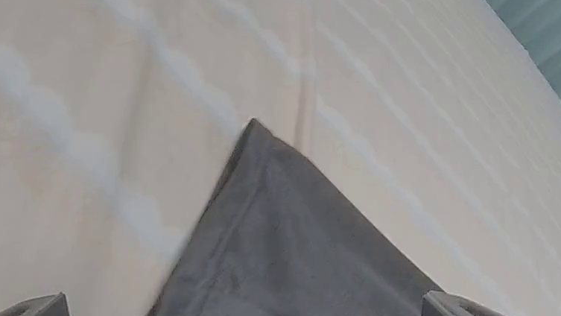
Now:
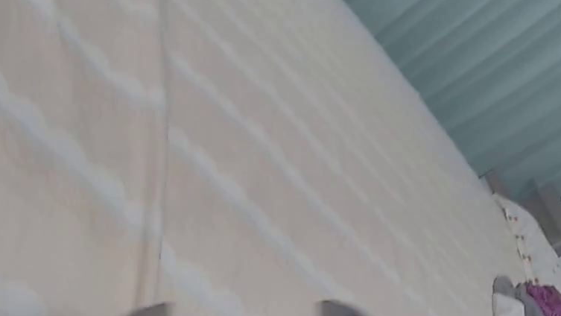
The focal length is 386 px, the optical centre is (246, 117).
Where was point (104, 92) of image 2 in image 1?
out of view
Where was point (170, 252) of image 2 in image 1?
[321, 97]
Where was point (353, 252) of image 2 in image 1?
[466, 150]
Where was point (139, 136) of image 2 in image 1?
[293, 18]
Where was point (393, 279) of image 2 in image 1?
[502, 185]
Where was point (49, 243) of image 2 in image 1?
[238, 68]
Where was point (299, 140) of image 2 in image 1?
[415, 53]
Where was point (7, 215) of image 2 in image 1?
[208, 45]
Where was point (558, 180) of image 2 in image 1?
out of view
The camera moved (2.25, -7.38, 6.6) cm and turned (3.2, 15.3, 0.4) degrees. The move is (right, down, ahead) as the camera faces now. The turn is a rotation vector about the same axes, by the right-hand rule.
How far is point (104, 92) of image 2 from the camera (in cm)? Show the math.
Same point in image 1: out of view, so can't triangulate
Depth ~ 23.7 cm
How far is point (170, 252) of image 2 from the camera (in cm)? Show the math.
Same point in image 1: (321, 97)
Lens distortion: too large to triangulate
Depth ~ 20.6 cm
